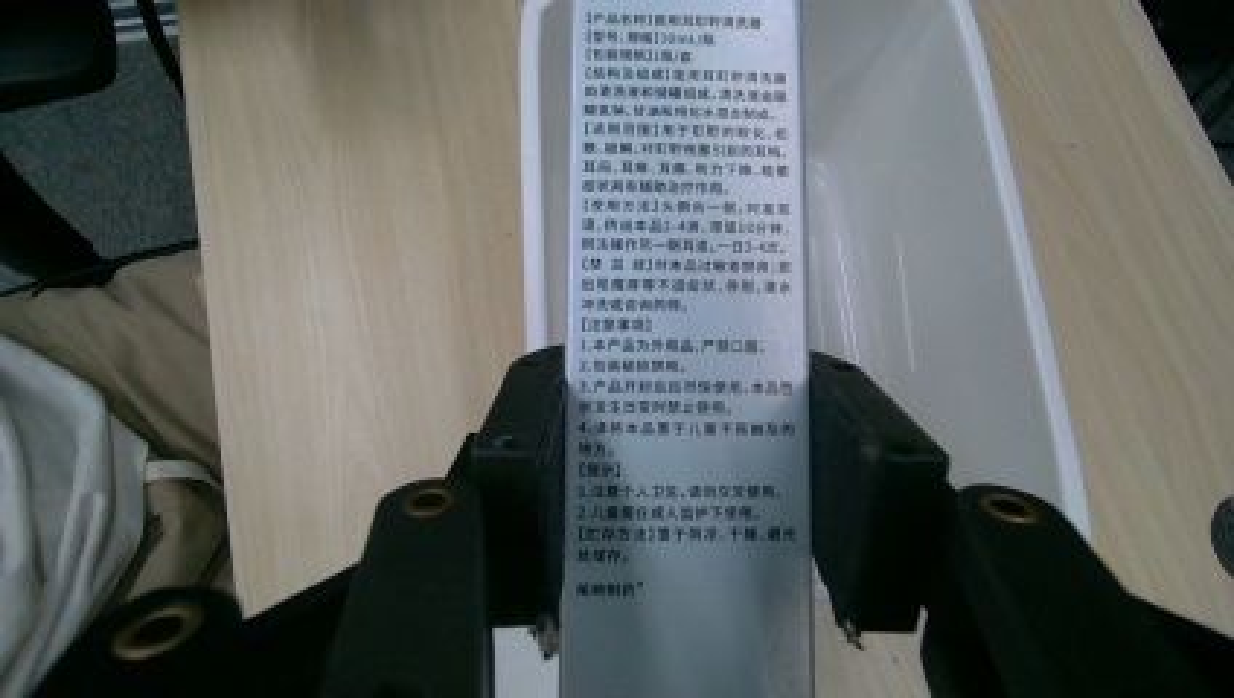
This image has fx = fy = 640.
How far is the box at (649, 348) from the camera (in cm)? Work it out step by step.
Actual span ≈ 3.4 cm
Edges: (563, 348), (804, 348)
Apparent span = 804 − 563 = 241 px
Depth = focal length × actual span ÷ apparent span = 640 × 3.4 ÷ 241 = 9.0 cm
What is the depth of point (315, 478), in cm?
32.3
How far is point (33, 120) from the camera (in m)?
1.08
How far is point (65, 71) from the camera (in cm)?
37.5
